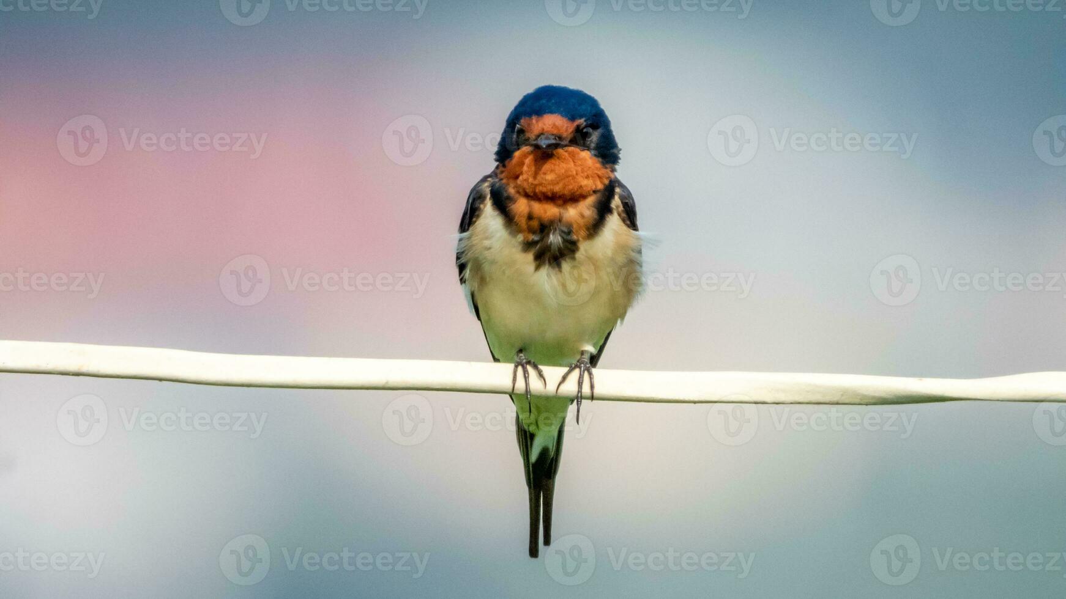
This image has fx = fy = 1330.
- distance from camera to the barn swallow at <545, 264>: 39.3 cm
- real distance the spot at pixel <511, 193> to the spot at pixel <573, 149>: 2.2 cm
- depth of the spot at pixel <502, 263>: 39.8 cm
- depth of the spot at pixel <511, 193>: 39.6 cm
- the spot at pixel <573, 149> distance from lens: 39.2 cm
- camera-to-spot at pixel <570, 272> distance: 39.5 cm
